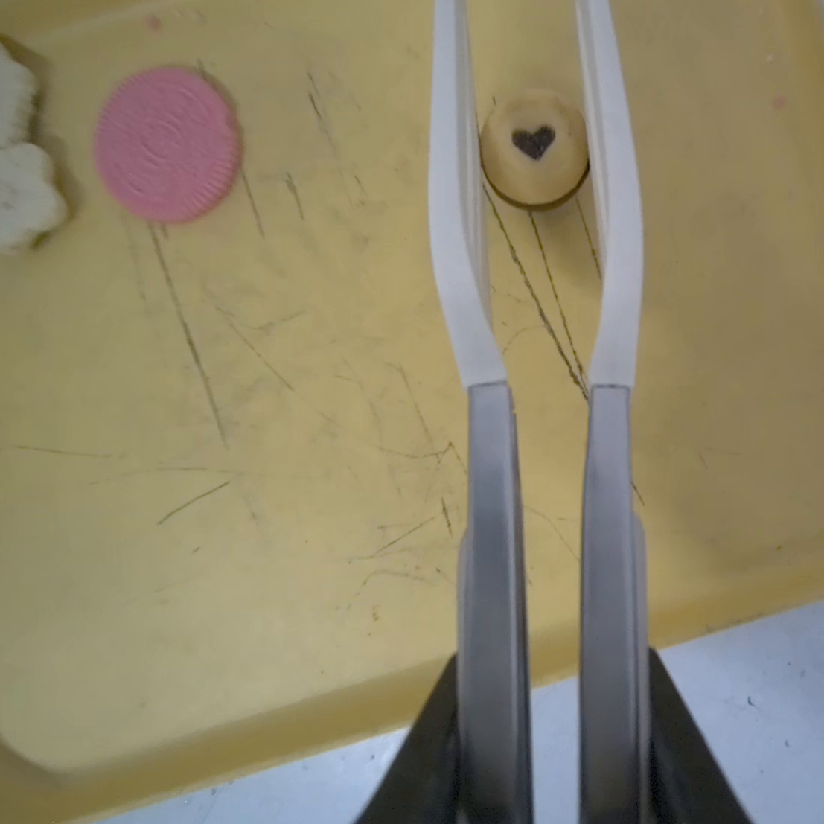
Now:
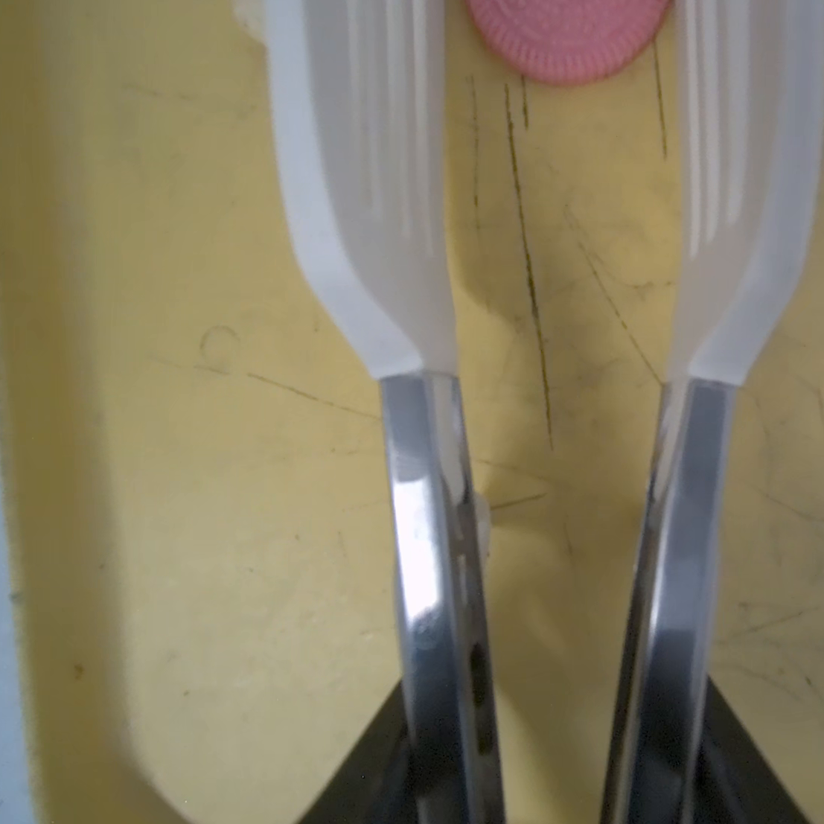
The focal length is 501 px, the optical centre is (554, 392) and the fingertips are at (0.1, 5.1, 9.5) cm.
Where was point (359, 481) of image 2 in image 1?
[103, 500]
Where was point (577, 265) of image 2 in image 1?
[219, 322]
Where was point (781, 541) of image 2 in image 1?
[398, 477]
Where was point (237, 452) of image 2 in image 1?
[17, 499]
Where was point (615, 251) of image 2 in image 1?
[242, 307]
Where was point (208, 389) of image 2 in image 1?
out of view
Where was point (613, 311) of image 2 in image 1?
[249, 347]
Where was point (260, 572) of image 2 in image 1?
[49, 577]
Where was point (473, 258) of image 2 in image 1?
[148, 334]
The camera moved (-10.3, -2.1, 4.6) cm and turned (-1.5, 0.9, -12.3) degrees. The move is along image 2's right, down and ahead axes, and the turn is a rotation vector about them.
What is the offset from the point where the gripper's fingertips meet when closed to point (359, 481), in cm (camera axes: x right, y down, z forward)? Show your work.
Match in image 1: (103, 500)
Lens distortion: small
Corrected for the turn = (103, 500) rotated by (1.5, -0.9, 12.3) degrees = (78, 388)
Parallax in x = 78 - 359 = -281 px
Pixels from centre = 78 - 554 = -476 px
Depth = (focal length * move right - pixels from centre * move ahead) / parallax = (501 * (-10.3) - (-476) * 4.6) / (-281) = (-5160.3 - (-2189.6)) / (-281) = -2970.7 / (-281) = 10.6 cm
Right of the camera = (x - centre x) * depth / focal length = (359 - 554) * 10.6 / 501 = -4.1 cm
Down from the camera = (y - centre y) * depth / focal length = (481 - 392) * 10.6 / 501 = 1.9 cm
From the fingertips = (right, down, depth) - fingertips = (-4.1, 1.9, 10.6) - (0.1, 5.1, 9.5) = (-4.2, -3.2, 1.1) cm
Between the fingers? no
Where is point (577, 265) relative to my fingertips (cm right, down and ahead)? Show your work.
Match in image 1: (219, 322)
Lens distortion: small
Corrected for the turn = (219, 322) rotated by (1.5, -0.9, 12.3) degrees = (230, 236)
Parallax in x = 230 - 577 = -347 px
Pixels from centre = 230 - 554 = -324 px
Depth = (focal length * move right - pixels from centre * move ahead) / parallax = (501 * (-10.3) - (-324) * 4.6) / (-347) = (-5160.3 - (-1490.4)) / (-347) = -3669.9 / (-347) = 10.6 cm
Right of the camera ≈ 0.5 cm
Down from the camera ≈ -2.5 cm
From the fingertips = (right, down, depth) - fingertips = (0.5, -2.5, 10.6) - (0.1, 5.1, 9.5) = (0.4, -7.6, 1.1) cm
Between the fingers? no
